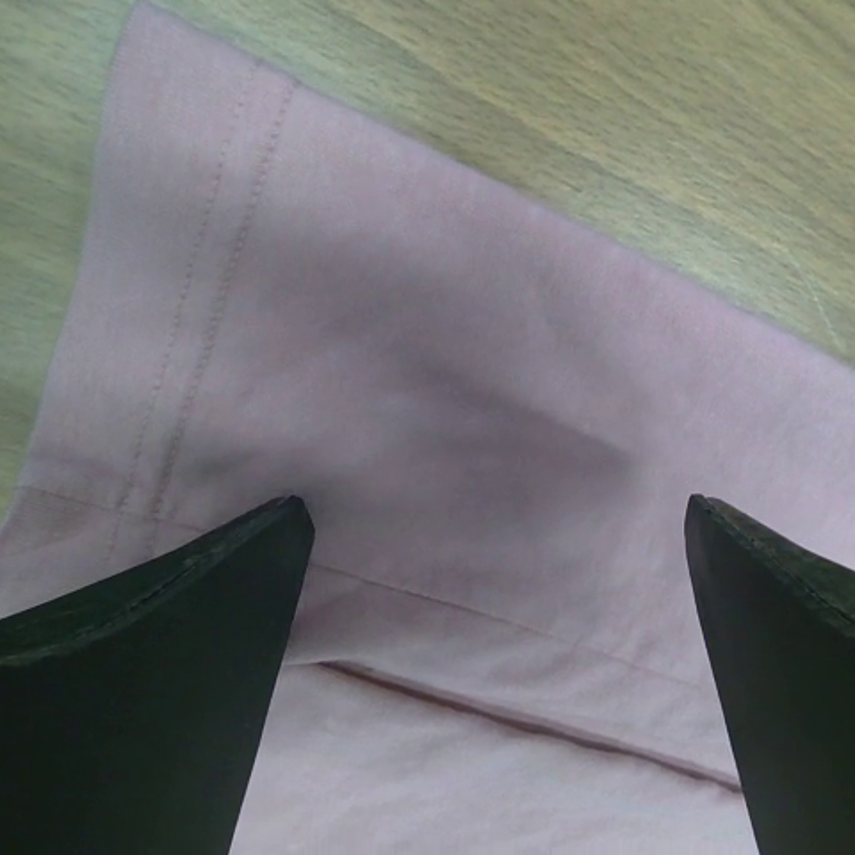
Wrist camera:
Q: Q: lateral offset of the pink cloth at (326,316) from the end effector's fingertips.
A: 3.4 cm to the left.
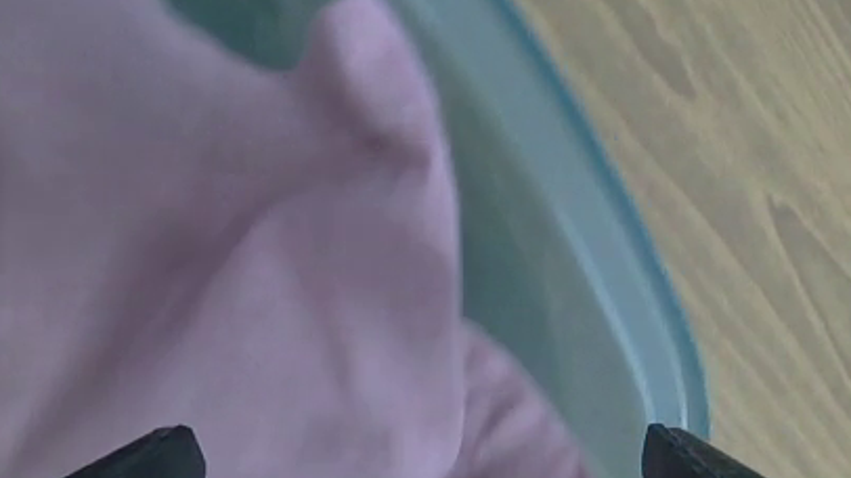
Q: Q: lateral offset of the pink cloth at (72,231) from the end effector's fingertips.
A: 8.2 cm to the left.
